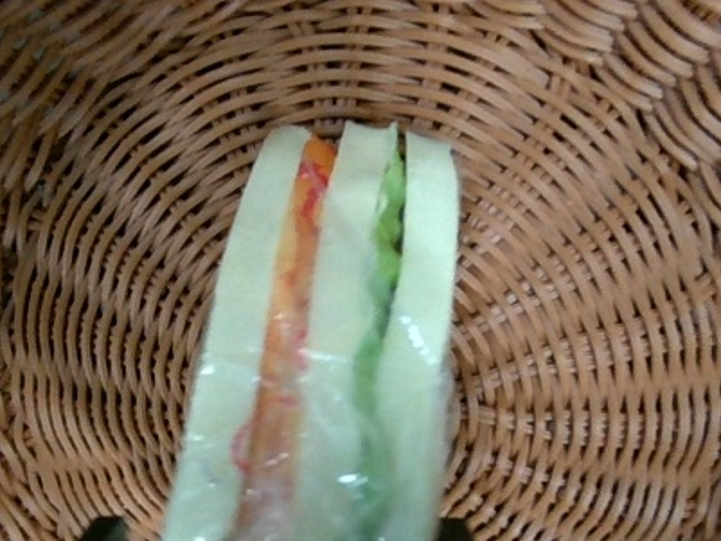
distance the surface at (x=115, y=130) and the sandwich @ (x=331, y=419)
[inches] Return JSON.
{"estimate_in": 4.4}

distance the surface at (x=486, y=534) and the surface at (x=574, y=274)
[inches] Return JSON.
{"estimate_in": 3.2}

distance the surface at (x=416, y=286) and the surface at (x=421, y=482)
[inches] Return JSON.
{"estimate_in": 1.6}

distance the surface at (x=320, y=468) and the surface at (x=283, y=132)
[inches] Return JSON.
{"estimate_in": 3.3}

